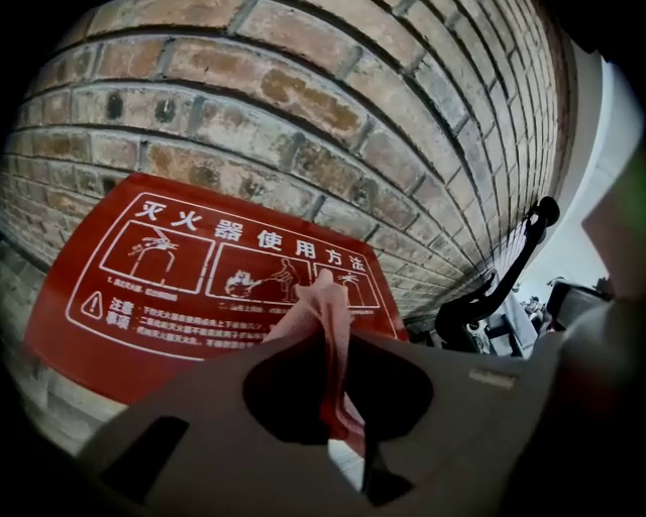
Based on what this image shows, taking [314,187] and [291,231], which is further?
[314,187]

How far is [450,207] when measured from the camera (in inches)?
10.34

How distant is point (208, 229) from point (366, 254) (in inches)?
8.14

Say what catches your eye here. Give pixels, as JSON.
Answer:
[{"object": "pink cloth", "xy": [326, 317]}, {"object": "red fire extinguisher box", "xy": [182, 283]}, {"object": "brick wall", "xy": [302, 91]}]

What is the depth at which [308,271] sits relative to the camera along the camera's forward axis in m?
0.146

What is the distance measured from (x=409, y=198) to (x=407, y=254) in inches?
6.53

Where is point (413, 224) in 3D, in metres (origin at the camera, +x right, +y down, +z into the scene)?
(0.174, -0.063, 0.278)

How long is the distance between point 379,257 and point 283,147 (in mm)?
282

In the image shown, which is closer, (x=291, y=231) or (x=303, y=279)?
(x=303, y=279)

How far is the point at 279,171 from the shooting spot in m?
0.164

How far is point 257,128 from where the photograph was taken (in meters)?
0.124

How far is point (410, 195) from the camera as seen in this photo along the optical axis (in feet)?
0.740

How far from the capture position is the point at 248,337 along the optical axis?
85 mm

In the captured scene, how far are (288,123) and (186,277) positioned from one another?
169 mm

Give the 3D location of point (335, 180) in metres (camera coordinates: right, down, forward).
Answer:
(0.012, -0.100, 0.187)

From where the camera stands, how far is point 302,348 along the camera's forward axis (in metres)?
0.078

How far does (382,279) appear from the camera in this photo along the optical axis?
0.215 meters

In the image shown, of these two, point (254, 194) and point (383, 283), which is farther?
point (383, 283)
